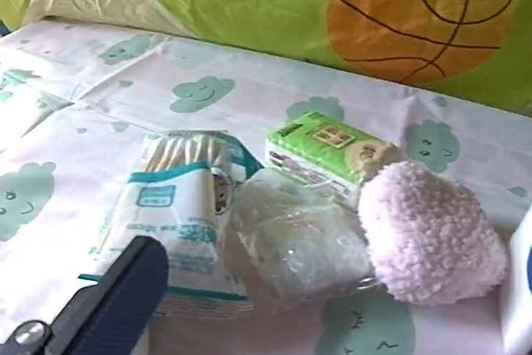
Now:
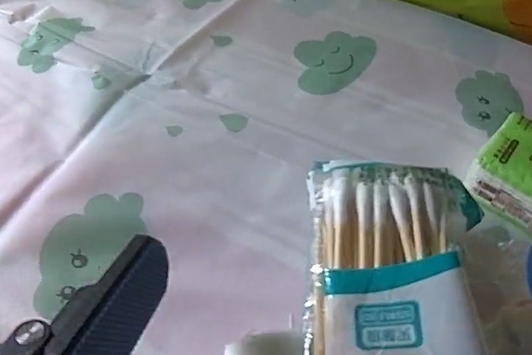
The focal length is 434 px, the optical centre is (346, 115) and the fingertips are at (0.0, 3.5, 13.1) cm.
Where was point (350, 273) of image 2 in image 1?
[145, 173]
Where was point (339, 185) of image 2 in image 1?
[160, 139]
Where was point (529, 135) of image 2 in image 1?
[314, 122]
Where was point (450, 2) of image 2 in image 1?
[294, 48]
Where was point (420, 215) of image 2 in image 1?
[201, 152]
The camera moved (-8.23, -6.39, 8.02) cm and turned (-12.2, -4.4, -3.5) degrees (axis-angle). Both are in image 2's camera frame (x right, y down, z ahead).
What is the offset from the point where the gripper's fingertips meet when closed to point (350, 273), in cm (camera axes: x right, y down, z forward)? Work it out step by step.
In image 1: (145, 173)
Lens distortion: significant, but it mostly cancels in the depth
Without the rotation = (145, 173) rotated by (12.2, 4.4, 3.5) degrees = (184, 69)
Shift in y = 69 - 273 = -204 px
Pixels from centre = 69 - 115 = -46 px
Depth = (focal length * move down - pixels from centre * move ahead) / shift = (434 * (-6.39) - (-46) * 8.02) / (-204) = (-2773.26 - (-368.92)) / (-204) = -2404.34 / (-204) = 11.8 cm
Right of the camera ~ 0.1 cm
Down from the camera ~ 4.5 cm
Offset = (right, down, depth) - fingertips = (0.1, 4.5, 11.8) - (0.0, 3.5, 13.1) = (0.1, 1.0, -1.3) cm
Is that point where the fingertips would close? yes
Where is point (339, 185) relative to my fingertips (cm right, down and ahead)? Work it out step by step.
In image 1: (160, 139)
Lens distortion: significant, but it mostly cancels in the depth
Without the rotation = (160, 139) rotated by (12.2, 4.4, 3.5) degrees = (198, 36)
Shift in y = 36 - 185 = -149 px
Pixels from centre = 36 - 115 = -79 px
Depth = (focal length * move down - pixels from centre * move ahead) / shift = (434 * (-6.39) - (-79) * 8.02) / (-149) = (-2773.26 - (-633.58)) / (-149) = -2139.68 / (-149) = 14.4 cm
Right of the camera = (x - centre x) * depth / focal length = (339 - 346) * 14.4 / 434 = -0.2 cm
Down from the camera = (y - centre y) * depth / focal length = (185 - 115) * 14.4 / 434 = 2.3 cm
Offset = (right, down, depth) - fingertips = (-0.2, 2.3, 14.4) - (0.0, 3.5, 13.1) = (-0.2, -1.2, 1.3) cm
Is that point where the fingertips would close? no
